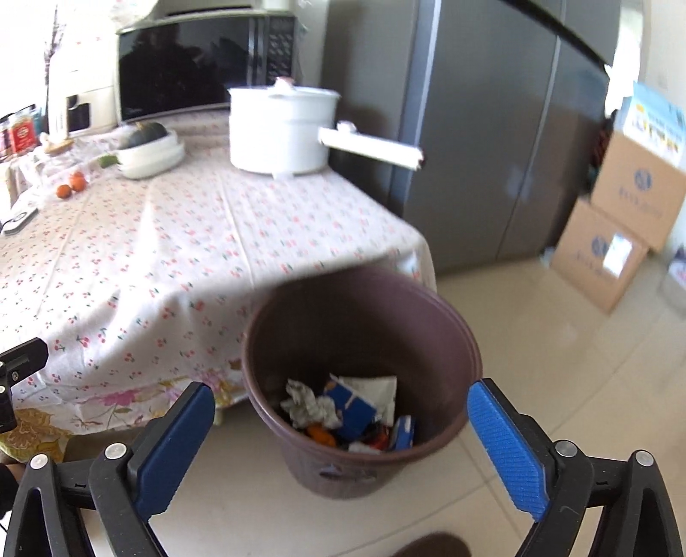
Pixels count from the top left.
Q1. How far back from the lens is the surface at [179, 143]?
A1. 58.4 centimeters.

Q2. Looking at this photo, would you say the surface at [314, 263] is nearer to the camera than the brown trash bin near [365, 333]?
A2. Yep.

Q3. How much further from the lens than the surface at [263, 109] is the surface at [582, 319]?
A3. 28.3 centimeters.

